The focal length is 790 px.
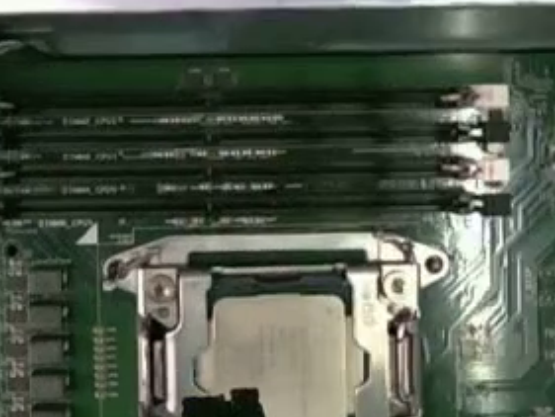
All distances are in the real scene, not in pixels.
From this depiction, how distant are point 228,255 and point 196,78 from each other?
53 mm

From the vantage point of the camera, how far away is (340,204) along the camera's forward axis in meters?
0.238

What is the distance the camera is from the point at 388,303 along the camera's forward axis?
0.787 ft

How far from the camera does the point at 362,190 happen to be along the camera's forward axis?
0.238 m

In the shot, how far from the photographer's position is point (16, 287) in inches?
9.03

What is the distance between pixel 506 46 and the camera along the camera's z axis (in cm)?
23.5

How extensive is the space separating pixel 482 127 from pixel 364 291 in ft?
0.189

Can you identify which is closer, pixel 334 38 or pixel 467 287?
pixel 334 38

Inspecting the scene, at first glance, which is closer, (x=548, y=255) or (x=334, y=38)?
(x=334, y=38)

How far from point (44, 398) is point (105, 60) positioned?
101 millimetres

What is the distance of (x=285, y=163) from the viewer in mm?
235

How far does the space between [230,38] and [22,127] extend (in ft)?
0.220

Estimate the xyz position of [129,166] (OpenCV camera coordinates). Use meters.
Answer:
(-0.044, -0.012, 0.229)

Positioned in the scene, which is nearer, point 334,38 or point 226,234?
point 334,38

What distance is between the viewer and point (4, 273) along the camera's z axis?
0.751 ft

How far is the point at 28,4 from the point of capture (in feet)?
0.268

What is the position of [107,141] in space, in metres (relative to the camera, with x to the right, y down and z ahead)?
(-0.050, -0.020, 0.228)

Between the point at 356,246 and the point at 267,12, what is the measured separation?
0.156 metres

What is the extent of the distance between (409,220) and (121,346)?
94 millimetres

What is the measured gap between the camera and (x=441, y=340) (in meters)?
0.248

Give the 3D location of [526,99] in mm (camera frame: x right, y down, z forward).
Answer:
(74, -33, 244)
